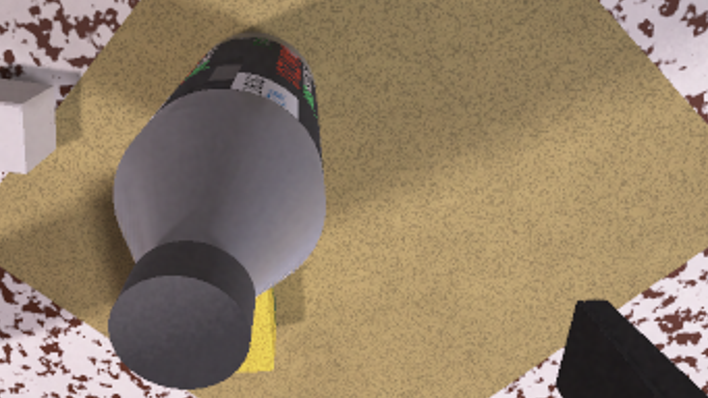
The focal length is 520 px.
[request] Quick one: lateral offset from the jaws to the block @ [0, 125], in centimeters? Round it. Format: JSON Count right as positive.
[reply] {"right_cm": -13}
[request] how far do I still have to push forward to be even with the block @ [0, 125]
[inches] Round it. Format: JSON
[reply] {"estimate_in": 7}
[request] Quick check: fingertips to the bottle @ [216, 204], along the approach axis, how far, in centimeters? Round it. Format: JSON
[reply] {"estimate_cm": 5}
